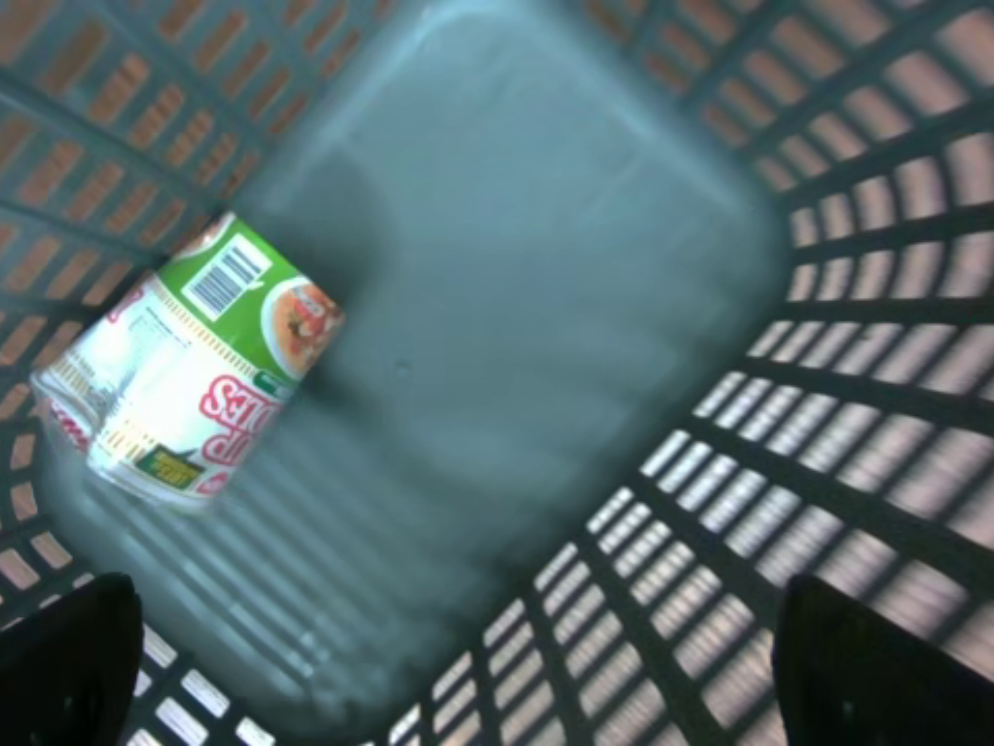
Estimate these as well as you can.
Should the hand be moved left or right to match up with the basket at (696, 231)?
Right, judging by the image.
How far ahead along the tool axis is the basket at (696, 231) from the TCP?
0.252 metres ahead.
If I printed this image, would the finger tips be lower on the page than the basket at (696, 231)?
Yes.
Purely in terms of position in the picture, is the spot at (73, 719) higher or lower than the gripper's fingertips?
In the picture, the spot at (73, 719) appears lower than the gripper's fingertips.
